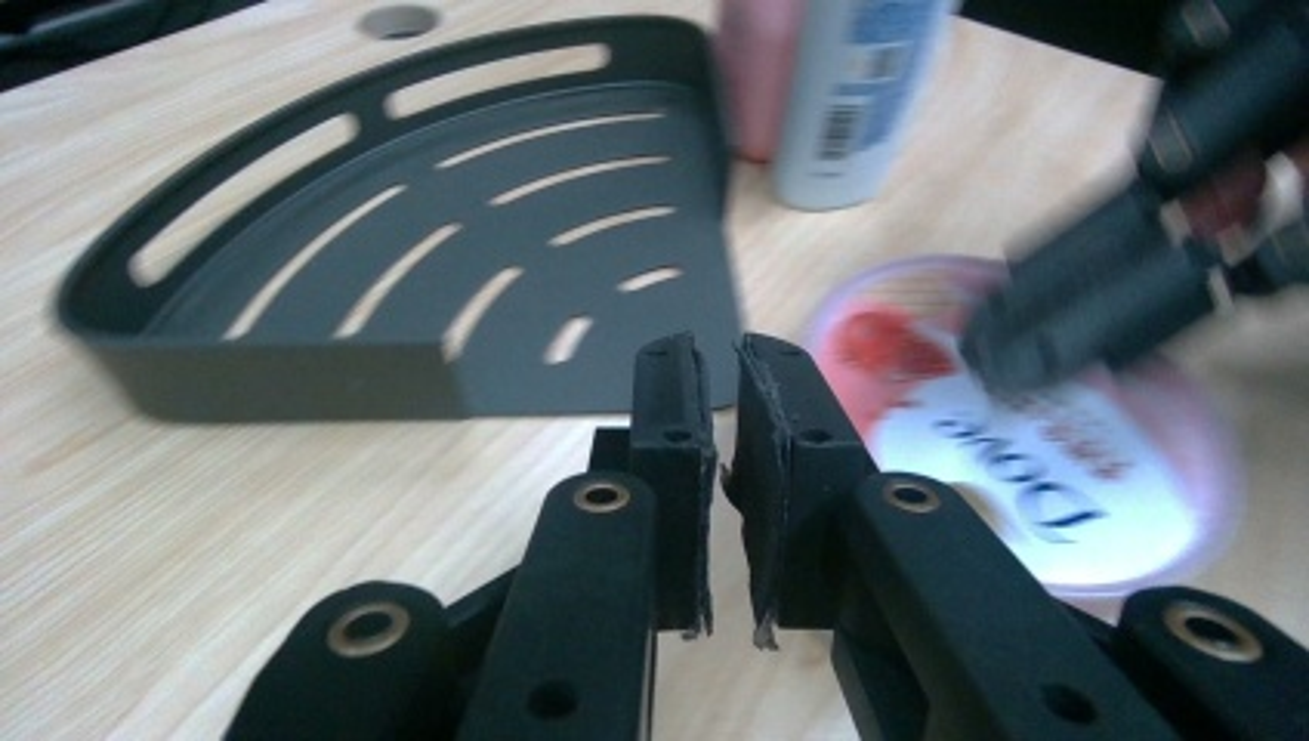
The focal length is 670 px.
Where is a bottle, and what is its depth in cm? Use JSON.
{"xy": [869, 38], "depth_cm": 24.7}
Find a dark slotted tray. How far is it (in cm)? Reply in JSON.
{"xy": [449, 276], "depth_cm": 27.0}
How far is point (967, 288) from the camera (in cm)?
17.5
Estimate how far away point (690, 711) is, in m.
0.172
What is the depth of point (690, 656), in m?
0.181
